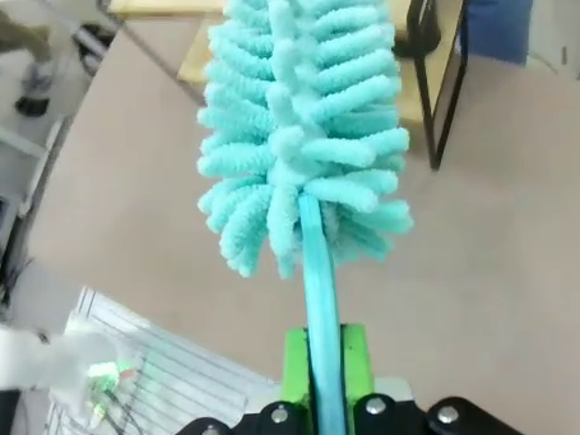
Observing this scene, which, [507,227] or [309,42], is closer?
[309,42]

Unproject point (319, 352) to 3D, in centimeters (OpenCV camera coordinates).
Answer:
(0.8, 3.8, 12.7)

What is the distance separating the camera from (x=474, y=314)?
602 millimetres

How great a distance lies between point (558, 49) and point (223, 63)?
1.661 metres

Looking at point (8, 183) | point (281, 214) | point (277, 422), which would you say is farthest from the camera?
point (8, 183)

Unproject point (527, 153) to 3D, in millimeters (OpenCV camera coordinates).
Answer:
(356, -97, 626)

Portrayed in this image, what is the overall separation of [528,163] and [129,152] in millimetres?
737

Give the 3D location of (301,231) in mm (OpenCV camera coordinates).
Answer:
(4, 4, 143)

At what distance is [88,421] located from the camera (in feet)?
2.936

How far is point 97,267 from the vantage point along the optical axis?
0.852 metres

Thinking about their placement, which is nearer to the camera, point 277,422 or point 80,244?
point 277,422

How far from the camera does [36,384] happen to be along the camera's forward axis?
2.460ft

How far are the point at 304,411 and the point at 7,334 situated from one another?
2.416 ft

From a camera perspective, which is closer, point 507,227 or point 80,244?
point 507,227

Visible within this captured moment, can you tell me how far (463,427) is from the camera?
0.090 meters

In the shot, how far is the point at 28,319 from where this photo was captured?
6.858 ft

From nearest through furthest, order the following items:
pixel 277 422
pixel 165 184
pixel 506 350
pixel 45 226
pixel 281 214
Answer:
pixel 277 422, pixel 281 214, pixel 506 350, pixel 165 184, pixel 45 226

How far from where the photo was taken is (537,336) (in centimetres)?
56.3

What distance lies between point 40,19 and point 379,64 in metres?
3.095

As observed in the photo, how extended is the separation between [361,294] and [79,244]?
0.586 meters

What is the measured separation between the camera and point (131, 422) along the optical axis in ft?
2.931

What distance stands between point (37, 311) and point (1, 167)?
1.016 metres

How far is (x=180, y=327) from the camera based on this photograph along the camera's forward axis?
0.755 m
